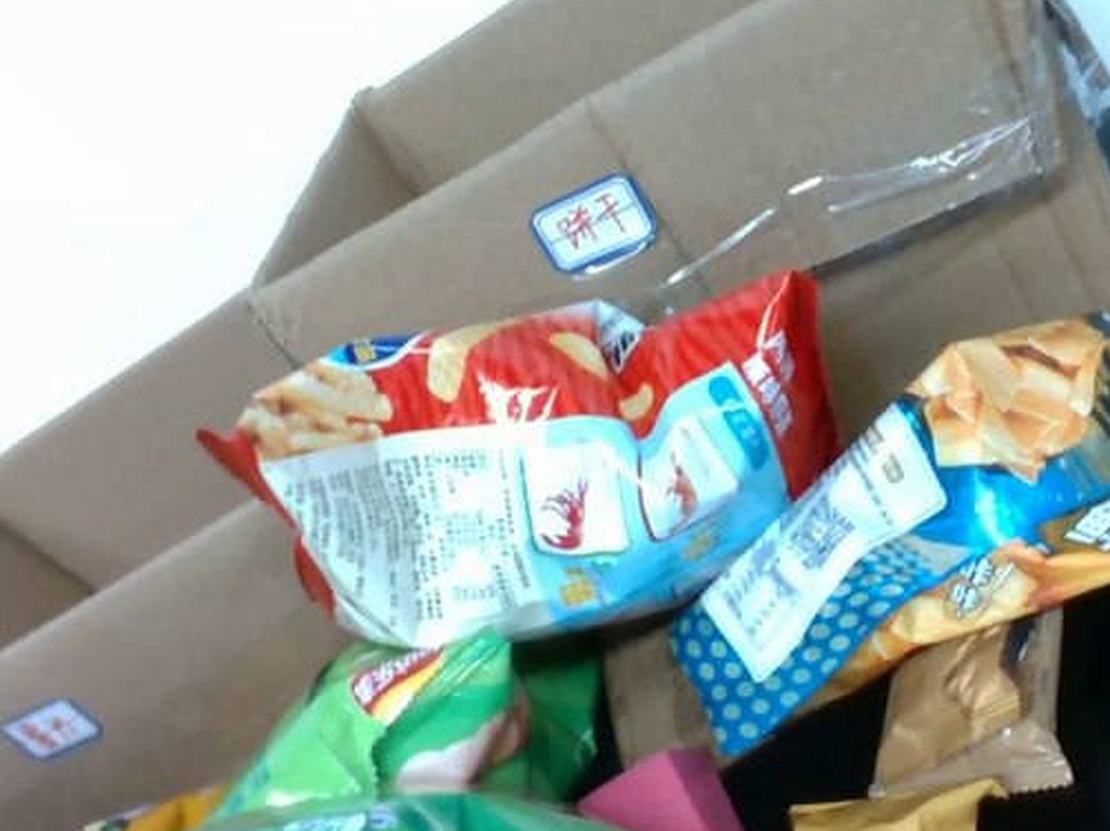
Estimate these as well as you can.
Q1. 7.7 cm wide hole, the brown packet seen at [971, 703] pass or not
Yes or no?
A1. Yes

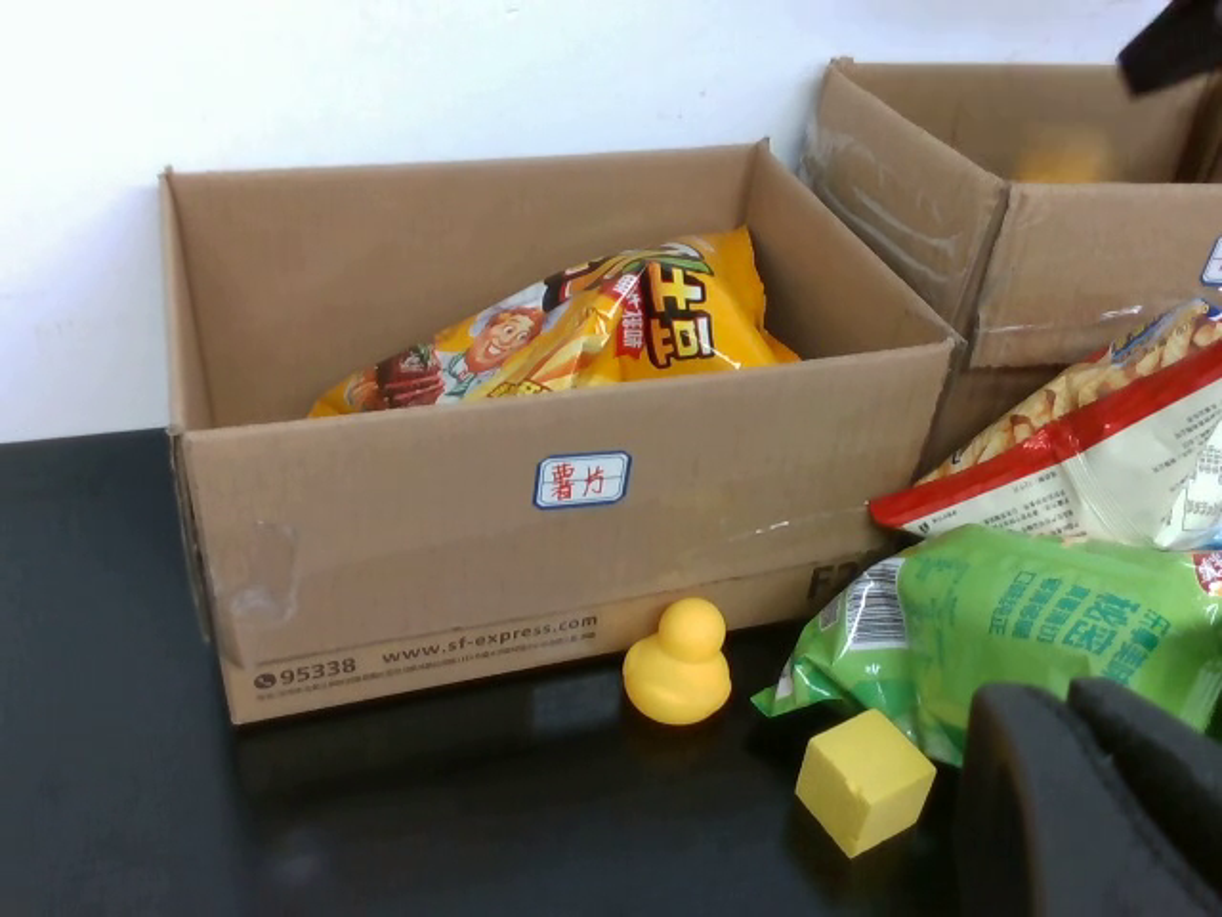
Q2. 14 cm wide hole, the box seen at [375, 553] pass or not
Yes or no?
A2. No

